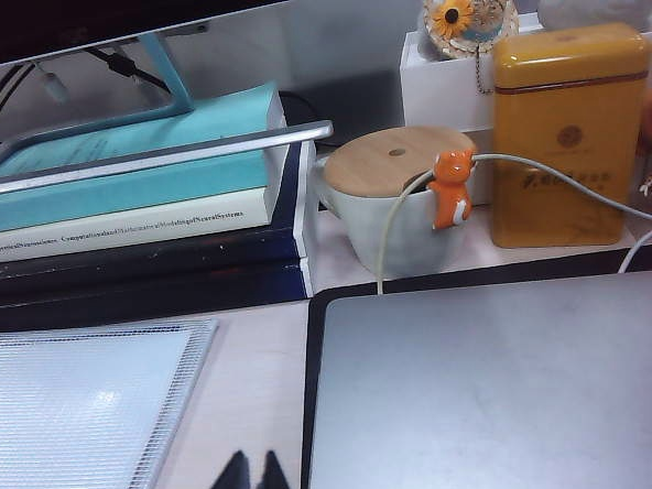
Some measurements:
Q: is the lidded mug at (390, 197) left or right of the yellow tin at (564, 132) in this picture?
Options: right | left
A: left
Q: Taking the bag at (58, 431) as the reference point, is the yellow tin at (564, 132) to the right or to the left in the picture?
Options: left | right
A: right
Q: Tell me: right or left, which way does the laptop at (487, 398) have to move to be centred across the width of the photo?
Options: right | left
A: left
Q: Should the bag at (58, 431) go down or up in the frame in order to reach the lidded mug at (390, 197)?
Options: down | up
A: up
